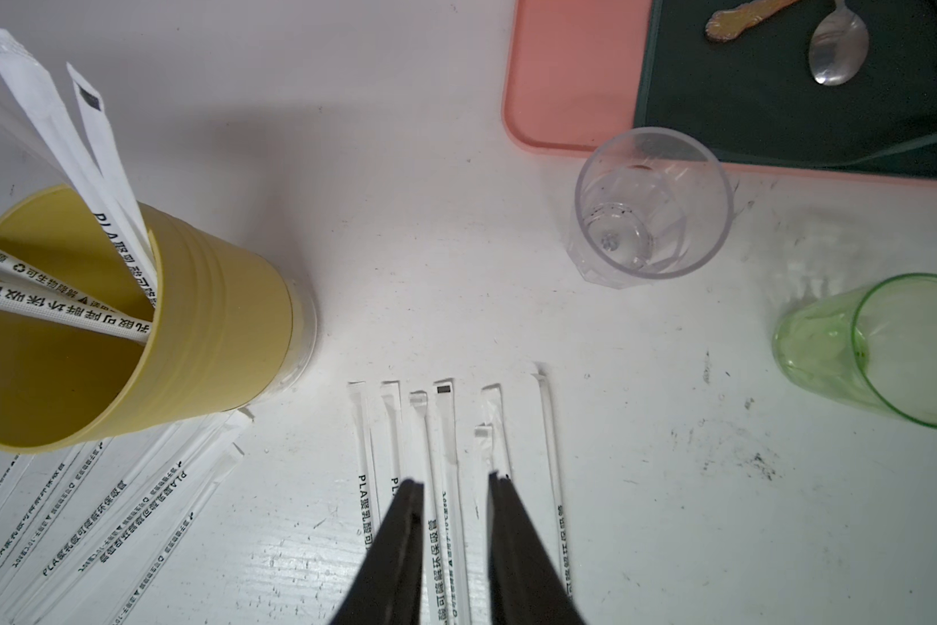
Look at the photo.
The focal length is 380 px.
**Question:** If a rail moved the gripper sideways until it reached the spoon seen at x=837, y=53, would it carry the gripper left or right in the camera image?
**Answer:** right

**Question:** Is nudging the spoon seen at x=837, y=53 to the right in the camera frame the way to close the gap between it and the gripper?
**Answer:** no

